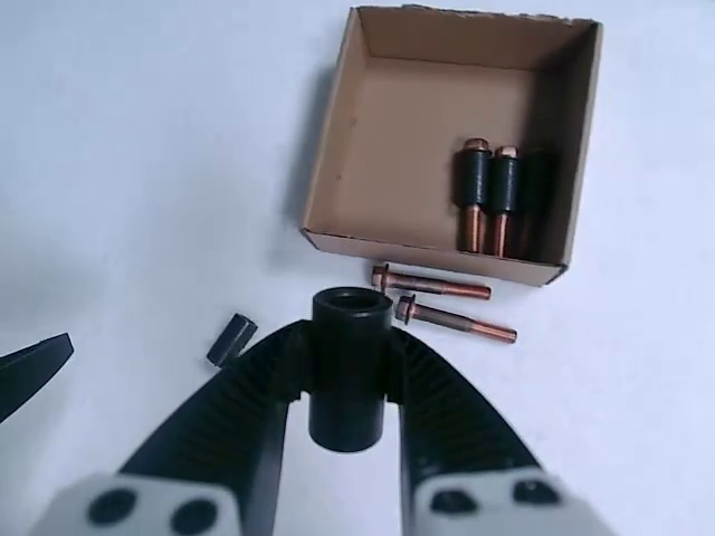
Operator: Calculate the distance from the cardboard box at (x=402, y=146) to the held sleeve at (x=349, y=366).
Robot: roughly 23.7 centimetres
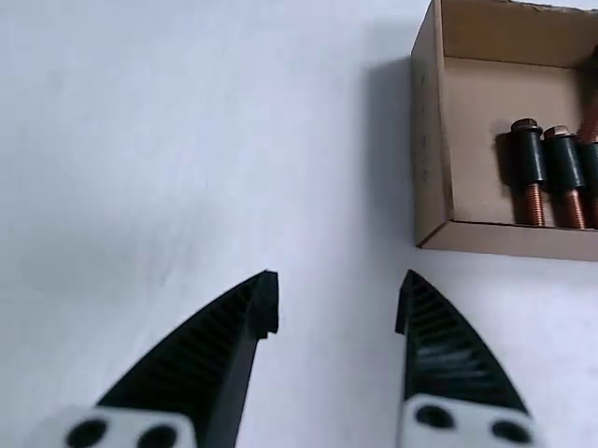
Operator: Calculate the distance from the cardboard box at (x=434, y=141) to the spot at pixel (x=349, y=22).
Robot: roughly 12.1 centimetres
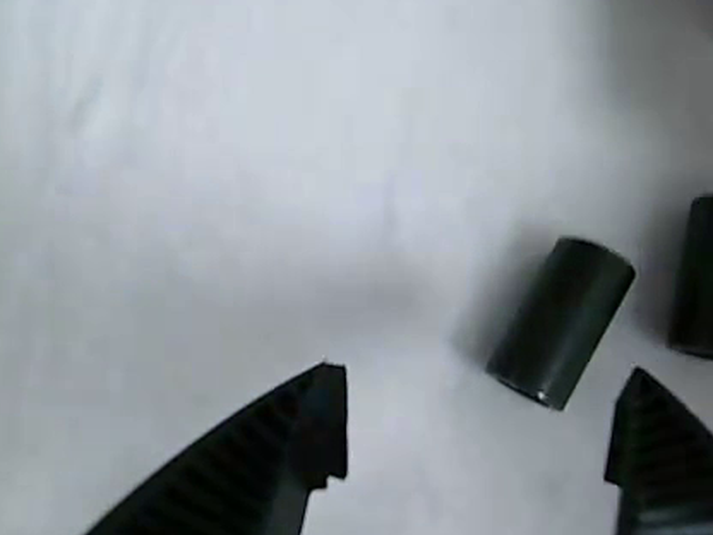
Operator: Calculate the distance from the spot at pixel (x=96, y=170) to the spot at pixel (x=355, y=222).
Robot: roughly 5.6 centimetres
